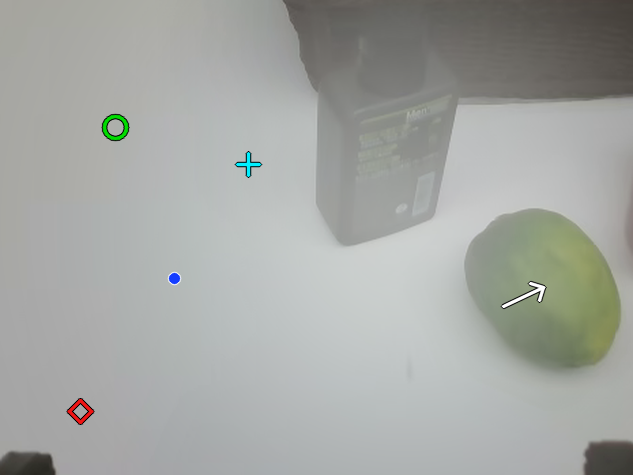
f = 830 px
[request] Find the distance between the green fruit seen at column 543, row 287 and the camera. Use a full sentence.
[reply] Seen from the camera, the green fruit seen at column 543, row 287 lies at a depth of 33.1 cm.
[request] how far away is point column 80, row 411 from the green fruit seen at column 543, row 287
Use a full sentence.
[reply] From the green fruit seen at column 543, row 287 to point column 80, row 411 it is 19.5 cm.
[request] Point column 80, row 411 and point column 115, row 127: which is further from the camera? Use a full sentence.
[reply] Looking at point column 80, row 411 and point column 115, row 127, the one further back is point column 115, row 127.
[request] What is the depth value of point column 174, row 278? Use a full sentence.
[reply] Along the camera's viewing axis, point column 174, row 278 is 39.0 cm out.
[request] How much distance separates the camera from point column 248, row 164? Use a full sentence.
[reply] Point column 248, row 164 is at a depth of 44.2 cm.
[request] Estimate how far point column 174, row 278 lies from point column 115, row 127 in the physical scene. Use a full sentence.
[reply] Point column 115, row 127 and point column 174, row 278 are 11.7 cm apart.
